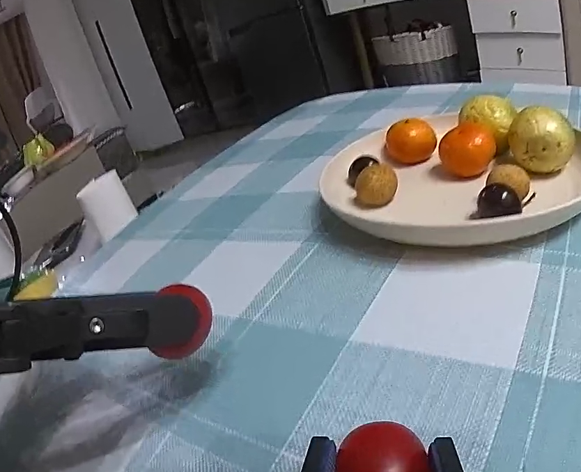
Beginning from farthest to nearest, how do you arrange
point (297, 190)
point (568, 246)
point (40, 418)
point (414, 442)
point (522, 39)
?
point (522, 39), point (297, 190), point (40, 418), point (568, 246), point (414, 442)

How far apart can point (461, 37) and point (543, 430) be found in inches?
79.43

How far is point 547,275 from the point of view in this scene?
0.197 metres

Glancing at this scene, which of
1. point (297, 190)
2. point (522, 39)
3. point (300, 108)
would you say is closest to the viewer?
point (297, 190)

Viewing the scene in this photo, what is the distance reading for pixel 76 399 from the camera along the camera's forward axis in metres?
0.261

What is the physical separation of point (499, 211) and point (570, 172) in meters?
0.097

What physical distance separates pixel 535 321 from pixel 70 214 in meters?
1.327

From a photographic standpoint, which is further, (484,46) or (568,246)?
(484,46)

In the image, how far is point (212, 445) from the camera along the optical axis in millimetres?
186

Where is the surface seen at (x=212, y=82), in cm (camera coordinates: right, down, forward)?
(-56.1, -107.1, 279.1)

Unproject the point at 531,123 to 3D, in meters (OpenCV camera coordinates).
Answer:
(0.163, -0.090, 0.265)

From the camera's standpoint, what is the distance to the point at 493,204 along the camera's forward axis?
0.236 m

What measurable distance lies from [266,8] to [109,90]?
1960 mm

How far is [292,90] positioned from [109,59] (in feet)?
6.341

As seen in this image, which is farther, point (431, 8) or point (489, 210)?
point (431, 8)

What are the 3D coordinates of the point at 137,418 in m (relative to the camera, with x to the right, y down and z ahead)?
(-0.093, 0.098, 0.221)

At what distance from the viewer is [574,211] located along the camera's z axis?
205 millimetres

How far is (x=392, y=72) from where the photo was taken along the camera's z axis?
6.269 feet

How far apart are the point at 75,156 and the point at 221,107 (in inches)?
69.90

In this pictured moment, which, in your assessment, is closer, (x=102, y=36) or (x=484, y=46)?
(x=484, y=46)

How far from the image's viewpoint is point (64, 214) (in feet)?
3.954

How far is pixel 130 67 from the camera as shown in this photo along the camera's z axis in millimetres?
3101

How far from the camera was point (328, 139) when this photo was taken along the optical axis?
19.38 inches
